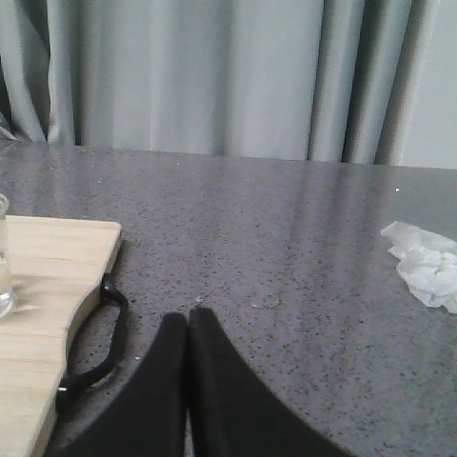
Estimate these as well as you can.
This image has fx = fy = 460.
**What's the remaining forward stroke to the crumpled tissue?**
8.1 inches

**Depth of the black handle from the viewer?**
10.0 inches

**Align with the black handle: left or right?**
Left

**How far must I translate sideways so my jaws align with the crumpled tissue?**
Right by 7.2 inches

